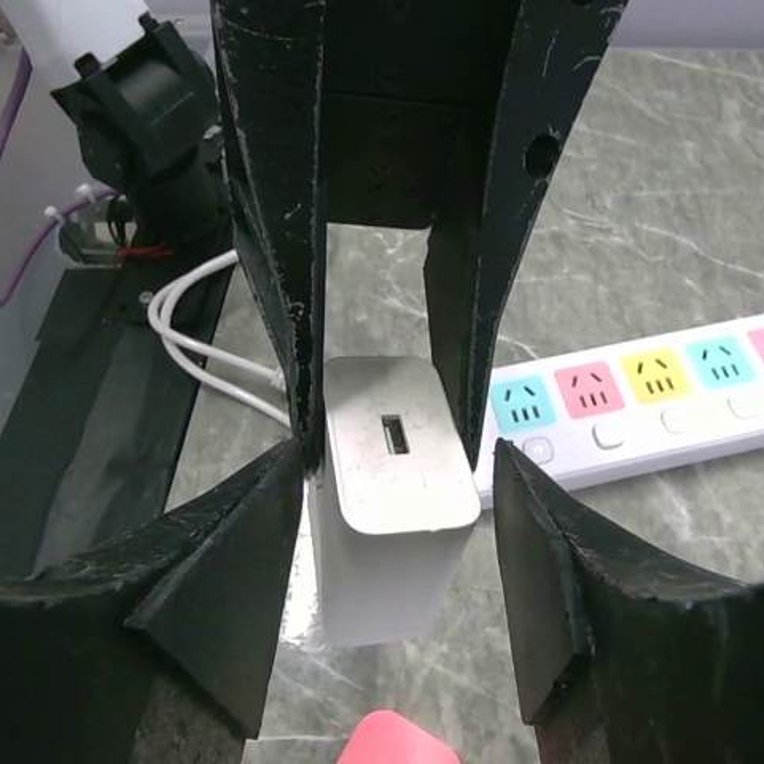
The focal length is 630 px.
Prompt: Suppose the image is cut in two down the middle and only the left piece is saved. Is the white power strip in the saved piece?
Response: no

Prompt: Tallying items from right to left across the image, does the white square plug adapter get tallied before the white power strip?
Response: no

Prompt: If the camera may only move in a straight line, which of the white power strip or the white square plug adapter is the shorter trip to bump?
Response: the white square plug adapter

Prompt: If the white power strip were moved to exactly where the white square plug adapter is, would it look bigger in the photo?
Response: yes

